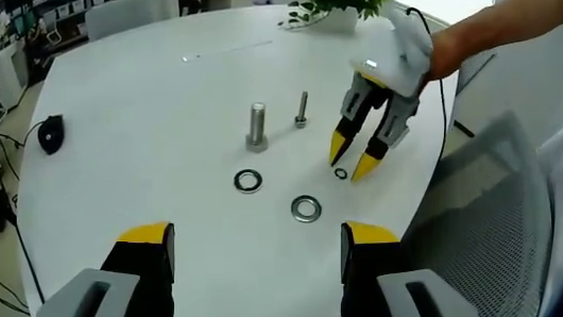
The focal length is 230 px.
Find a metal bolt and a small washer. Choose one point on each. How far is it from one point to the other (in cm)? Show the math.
Metal bolt: at (255, 140), depth ~ 30.6 cm
Small washer: at (243, 172), depth ~ 28.3 cm
Difference in the image plane ~ 4.2 cm
Depth difference = 30.6 - 28.3 = 2.3 cm
Total distance = sqrt(difference in the image plane**2 + depth difference**2) = sqrt(4.2**2 + 2.3**2) = 4.8 cm
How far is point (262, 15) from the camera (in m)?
1.036
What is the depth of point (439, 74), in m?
0.187
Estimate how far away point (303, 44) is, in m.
0.693
